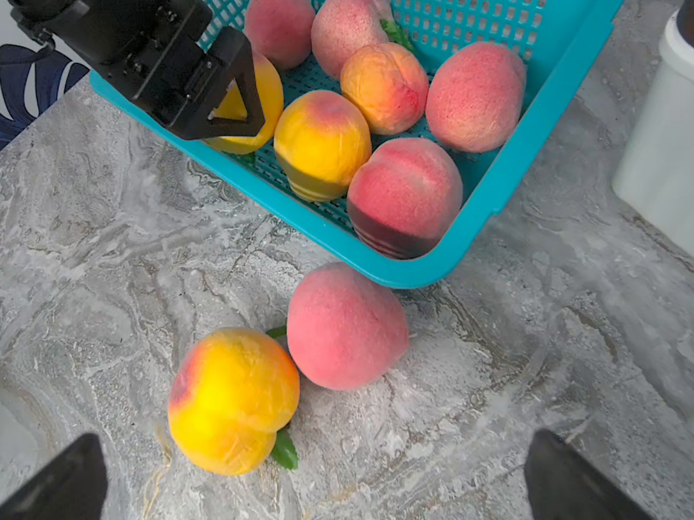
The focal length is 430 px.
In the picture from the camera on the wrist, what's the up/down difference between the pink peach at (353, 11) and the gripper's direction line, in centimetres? 6.9 up
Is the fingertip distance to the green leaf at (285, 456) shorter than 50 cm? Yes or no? Yes.
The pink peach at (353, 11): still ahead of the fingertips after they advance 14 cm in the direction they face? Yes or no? Yes.
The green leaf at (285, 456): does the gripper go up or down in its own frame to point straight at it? down
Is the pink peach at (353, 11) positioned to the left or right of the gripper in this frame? right
